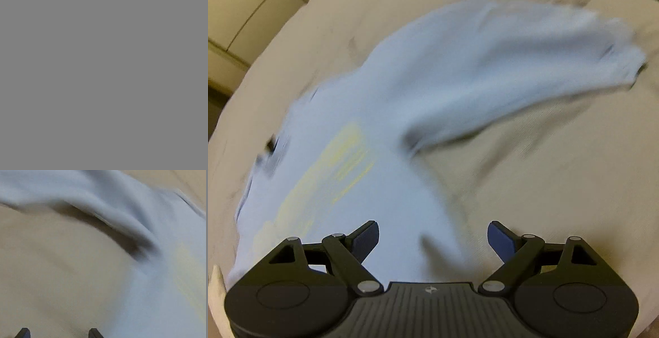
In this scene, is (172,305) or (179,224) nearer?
(172,305)

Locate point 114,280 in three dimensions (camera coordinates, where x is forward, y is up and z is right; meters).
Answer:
(0.255, -0.032, 0.014)

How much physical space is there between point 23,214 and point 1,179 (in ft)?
0.21

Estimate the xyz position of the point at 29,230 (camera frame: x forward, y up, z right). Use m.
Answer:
(0.232, 0.029, -0.086)

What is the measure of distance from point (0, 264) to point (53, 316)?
0.08 m

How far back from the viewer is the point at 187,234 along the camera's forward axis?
1.192ft

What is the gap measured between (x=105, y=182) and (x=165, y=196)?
13.4 centimetres

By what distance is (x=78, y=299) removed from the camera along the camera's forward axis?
0.739 ft

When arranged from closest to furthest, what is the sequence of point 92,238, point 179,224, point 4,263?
1. point 4,263
2. point 92,238
3. point 179,224

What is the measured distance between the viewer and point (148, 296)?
26.8cm

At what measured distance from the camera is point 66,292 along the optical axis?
0.731 feet

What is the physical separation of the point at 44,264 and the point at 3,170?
0.15 metres

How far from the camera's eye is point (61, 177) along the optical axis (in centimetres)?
27.9

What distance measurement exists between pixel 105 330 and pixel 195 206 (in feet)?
1.13

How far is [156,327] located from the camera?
0.26 meters

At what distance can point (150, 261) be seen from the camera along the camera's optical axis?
0.29 m

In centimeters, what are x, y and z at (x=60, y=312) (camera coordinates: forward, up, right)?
(21.1, -6.3, -4.5)

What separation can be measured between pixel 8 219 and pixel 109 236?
133 mm

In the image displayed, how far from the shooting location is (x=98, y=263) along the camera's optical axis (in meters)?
0.26

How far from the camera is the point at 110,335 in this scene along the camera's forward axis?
0.22 meters

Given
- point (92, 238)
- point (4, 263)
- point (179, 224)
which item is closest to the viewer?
point (4, 263)

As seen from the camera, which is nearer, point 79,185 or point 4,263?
point 4,263

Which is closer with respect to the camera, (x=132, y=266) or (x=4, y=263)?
(x=4, y=263)
